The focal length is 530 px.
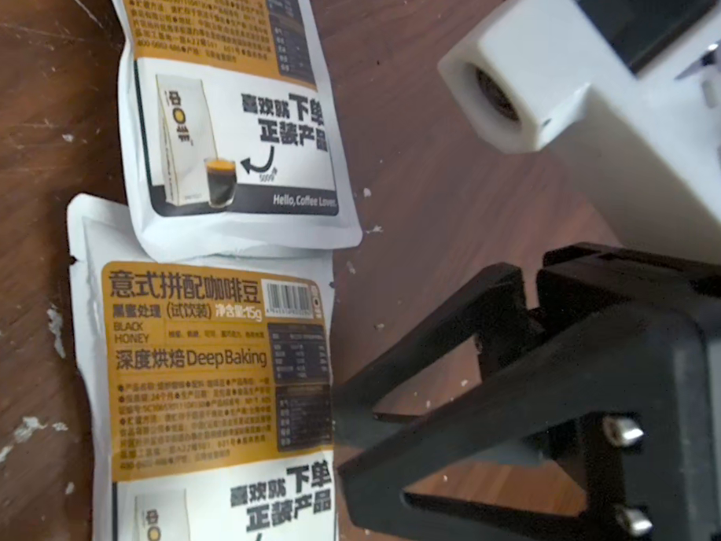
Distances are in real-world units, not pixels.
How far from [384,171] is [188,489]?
156 millimetres

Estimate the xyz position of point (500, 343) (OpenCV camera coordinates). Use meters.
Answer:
(0.044, 0.024, 0.196)

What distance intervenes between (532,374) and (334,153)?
0.099 m

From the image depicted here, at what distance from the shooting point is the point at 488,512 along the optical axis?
14.5 centimetres

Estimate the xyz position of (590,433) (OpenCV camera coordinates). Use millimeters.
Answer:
(52, 37, 142)

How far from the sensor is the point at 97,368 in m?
0.127

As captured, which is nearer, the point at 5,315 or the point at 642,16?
the point at 5,315

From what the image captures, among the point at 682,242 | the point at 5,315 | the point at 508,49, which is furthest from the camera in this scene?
the point at 682,242

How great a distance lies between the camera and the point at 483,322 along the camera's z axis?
19.3 centimetres

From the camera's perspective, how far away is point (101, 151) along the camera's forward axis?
0.144 metres

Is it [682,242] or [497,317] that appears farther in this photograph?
[497,317]

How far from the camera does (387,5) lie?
0.266 metres

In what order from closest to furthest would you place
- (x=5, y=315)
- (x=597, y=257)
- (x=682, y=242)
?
(x=5, y=315) < (x=682, y=242) < (x=597, y=257)

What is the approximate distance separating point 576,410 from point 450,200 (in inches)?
6.38

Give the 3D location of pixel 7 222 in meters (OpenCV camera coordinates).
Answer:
(-0.091, -0.012, 0.120)

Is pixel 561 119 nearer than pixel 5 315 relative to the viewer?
No

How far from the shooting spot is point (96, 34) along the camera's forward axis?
0.487 ft

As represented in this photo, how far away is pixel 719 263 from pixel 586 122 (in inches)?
1.89

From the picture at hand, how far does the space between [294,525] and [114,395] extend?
2.86 inches

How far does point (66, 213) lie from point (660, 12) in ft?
0.481

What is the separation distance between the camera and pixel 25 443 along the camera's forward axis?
0.377 feet

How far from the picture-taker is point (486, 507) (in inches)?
5.76

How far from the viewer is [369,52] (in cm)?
25.1
